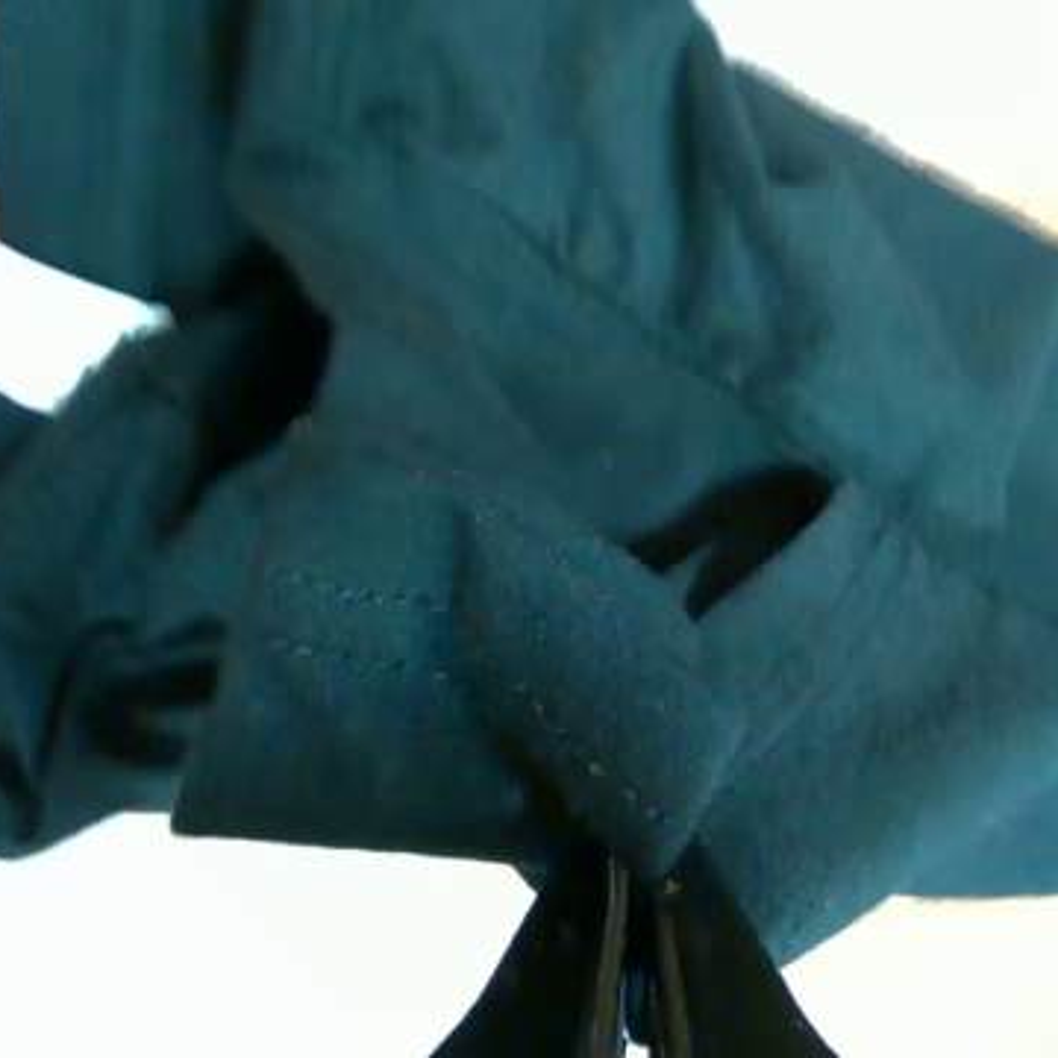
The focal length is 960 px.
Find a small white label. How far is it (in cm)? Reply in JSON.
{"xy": [42, 321], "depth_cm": 18.5}
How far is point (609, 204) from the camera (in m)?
0.213
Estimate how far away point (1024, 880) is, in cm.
34.1
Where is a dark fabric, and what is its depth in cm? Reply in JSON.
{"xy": [747, 518], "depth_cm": 25.3}
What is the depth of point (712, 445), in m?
0.243
